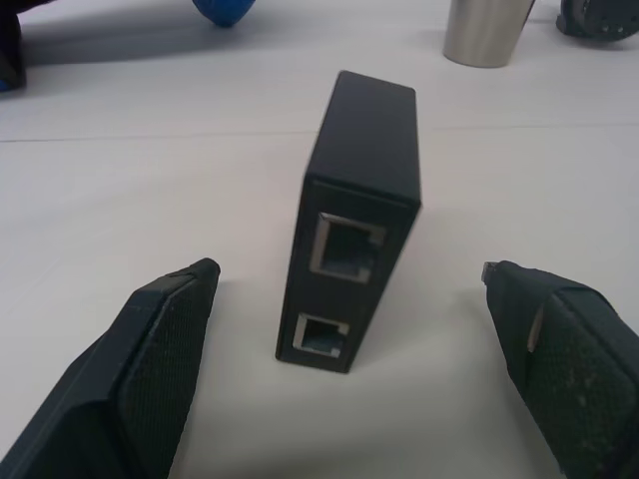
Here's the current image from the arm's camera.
What's the depth to the small black box? It may not be in the frame, in which case answer "not visible". -> Roughly 0.069 m from the viewpoint.
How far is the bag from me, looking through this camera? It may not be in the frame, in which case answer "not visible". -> not visible
